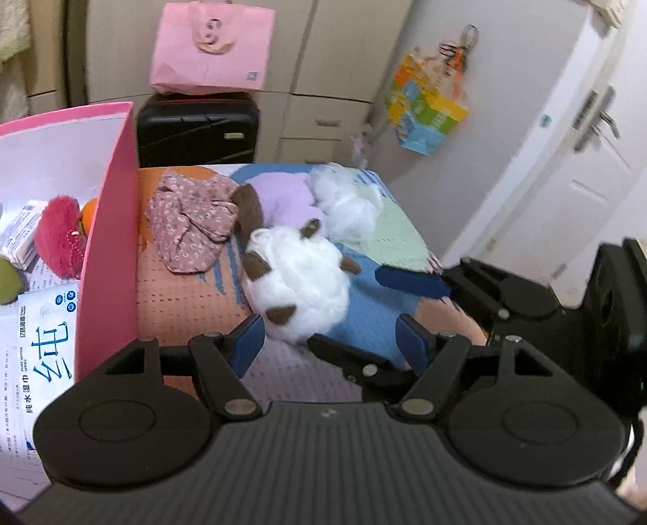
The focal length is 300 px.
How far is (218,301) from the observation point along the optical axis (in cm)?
22.5

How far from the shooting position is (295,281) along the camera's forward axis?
0.587 feet

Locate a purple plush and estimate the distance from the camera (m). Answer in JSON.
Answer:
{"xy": [283, 198], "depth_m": 0.272}

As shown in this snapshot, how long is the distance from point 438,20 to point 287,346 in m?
1.041

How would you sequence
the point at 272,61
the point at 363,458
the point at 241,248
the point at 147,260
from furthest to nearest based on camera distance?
1. the point at 272,61
2. the point at 241,248
3. the point at 147,260
4. the point at 363,458

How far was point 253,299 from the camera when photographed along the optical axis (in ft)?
0.611

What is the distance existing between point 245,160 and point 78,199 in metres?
0.628

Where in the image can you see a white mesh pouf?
(348, 202)

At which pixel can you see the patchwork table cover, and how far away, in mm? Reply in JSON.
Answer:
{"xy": [186, 295], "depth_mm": 220}

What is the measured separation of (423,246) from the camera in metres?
0.344

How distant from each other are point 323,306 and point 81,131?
0.819 feet

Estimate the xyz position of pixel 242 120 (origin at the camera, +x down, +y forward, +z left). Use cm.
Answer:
(-34.5, 73.2, 22.3)

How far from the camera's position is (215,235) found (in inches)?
9.12

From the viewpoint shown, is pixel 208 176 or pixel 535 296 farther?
pixel 208 176

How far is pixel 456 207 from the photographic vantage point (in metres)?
0.781

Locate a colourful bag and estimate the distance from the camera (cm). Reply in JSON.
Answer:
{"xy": [429, 109], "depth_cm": 68.3}

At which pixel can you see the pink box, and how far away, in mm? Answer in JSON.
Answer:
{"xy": [109, 242], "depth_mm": 135}

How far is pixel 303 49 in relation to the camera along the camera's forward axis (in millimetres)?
823

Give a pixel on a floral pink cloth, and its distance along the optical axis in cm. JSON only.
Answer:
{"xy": [190, 222], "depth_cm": 23.0}

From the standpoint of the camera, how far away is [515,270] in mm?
999

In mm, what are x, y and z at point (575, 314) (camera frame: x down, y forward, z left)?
(41, 138, -157)

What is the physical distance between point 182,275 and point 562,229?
46.57 inches

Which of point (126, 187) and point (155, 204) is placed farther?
point (155, 204)
